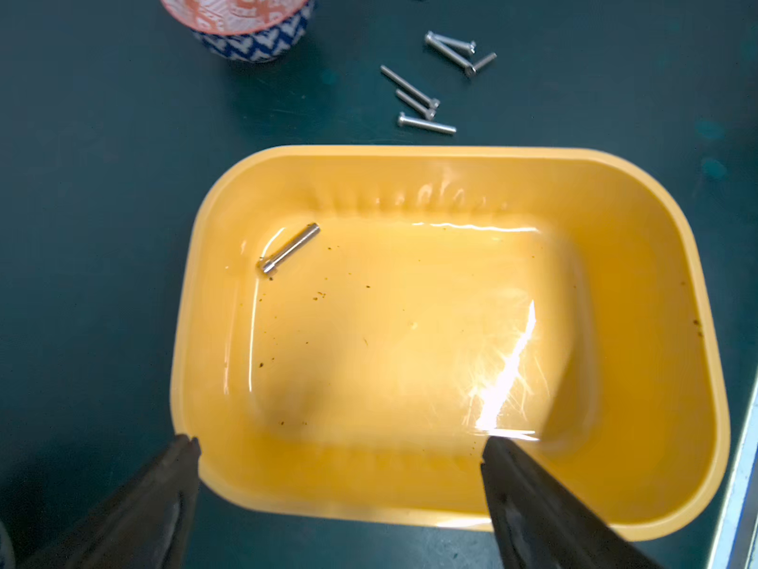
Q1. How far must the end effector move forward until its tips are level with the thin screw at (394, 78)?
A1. I'd say 22.6 cm.

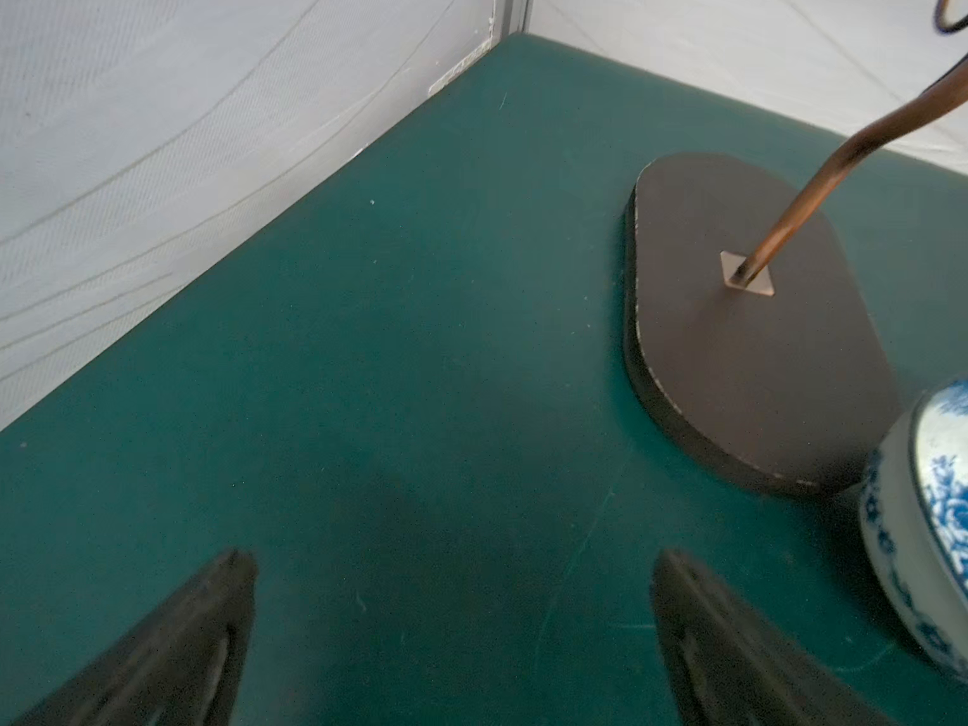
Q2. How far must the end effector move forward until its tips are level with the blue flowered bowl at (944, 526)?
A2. I'd say 2.1 cm.

